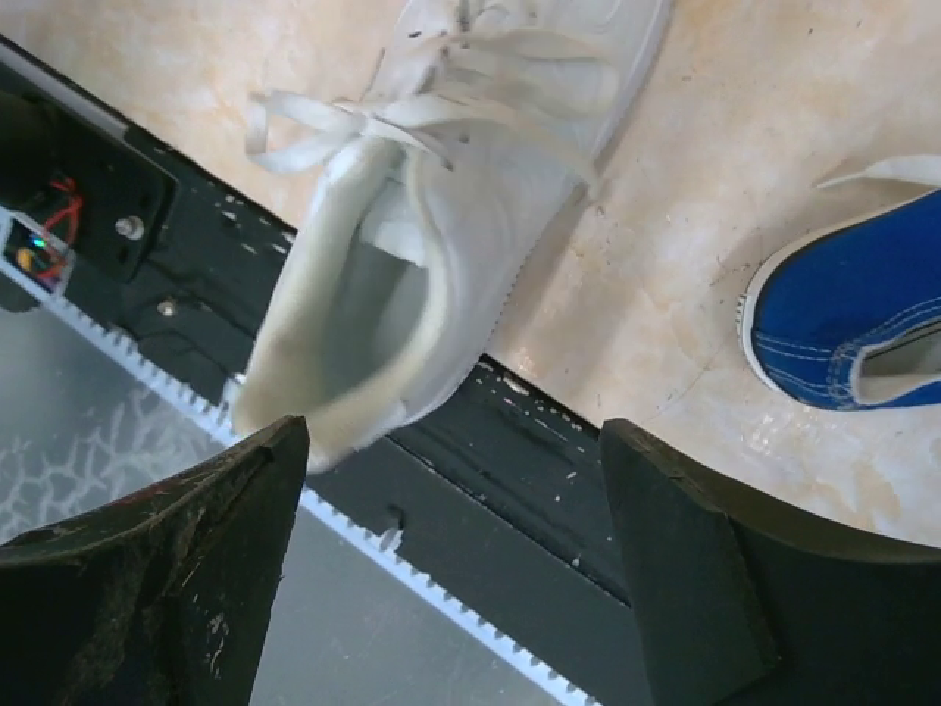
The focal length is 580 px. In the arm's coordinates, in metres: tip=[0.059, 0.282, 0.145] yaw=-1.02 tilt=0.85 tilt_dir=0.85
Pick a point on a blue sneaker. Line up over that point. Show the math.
Blue sneaker: pixel (841, 309)
Going straight down, the gripper lands at: (548, 381)
Offset right in the image ~ 0.104 m
Offset up in the image ~ 0.034 m
Image right, in the arm's axes = (cos(yaw), sin(yaw)) = (cos(-1.02), sin(-1.02)) = (0.523, -0.852)
Image up, in the arm's axes = (-sin(yaw), cos(yaw)) = (0.852, 0.523)
Move = offset right * image right + offset up * image up = 0.104 * (0.523, -0.852) + 0.034 * (0.852, 0.523) = (0.083, -0.071) m
Target = tip + move = (0.059, 0.282) + (0.083, -0.071) = (0.142, 0.211) m
Distance to move = sqrt(0.083**2 + (-0.071)**2) = 0.109 m
Lined up before the move (within 0.02 m)? 0.109 >= 0.02, so no
